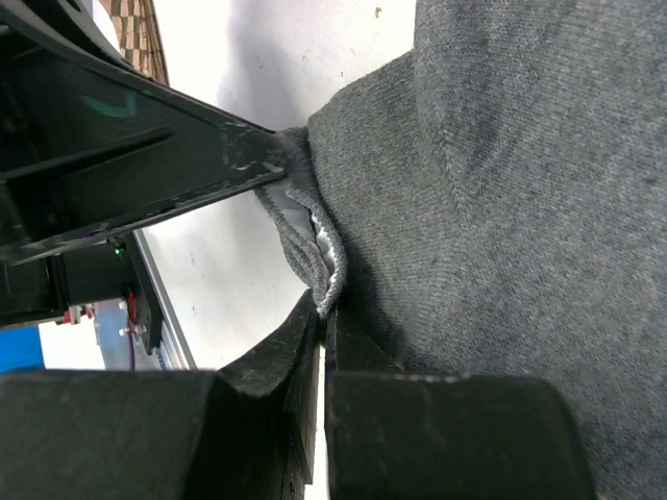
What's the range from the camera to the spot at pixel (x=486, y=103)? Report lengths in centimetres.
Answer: 8.8
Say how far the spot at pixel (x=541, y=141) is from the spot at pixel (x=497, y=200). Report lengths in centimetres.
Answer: 1.5
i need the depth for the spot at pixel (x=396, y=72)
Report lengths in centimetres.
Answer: 11.2
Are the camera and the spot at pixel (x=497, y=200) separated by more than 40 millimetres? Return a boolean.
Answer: True
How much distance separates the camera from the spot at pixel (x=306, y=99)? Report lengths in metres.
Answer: 0.156
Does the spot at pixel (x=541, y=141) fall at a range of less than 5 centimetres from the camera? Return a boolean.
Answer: False
